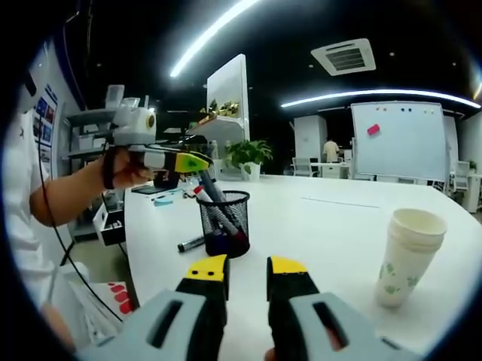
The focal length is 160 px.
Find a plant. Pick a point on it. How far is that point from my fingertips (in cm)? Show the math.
Where the fingertips would meet: pixel (261, 245), depth ~ 12.8 cm
Plant: pixel (245, 152), depth ~ 108.6 cm
Forward = object depth - fingertip depth = 108.6 - 12.8 = 95.8 cm
Right of the fingertips ~ -3.0 cm
Down from the fingertips ~ -25.0 cm
Distance = sqrt(forward**2 + right**2 + down**2) = sqrt(95.8**2 + (-3.0)**2 + (-25.0)**2) = 99.1 cm
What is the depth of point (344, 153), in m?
4.94
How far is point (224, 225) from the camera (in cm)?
22.7
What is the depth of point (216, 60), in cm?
226.7
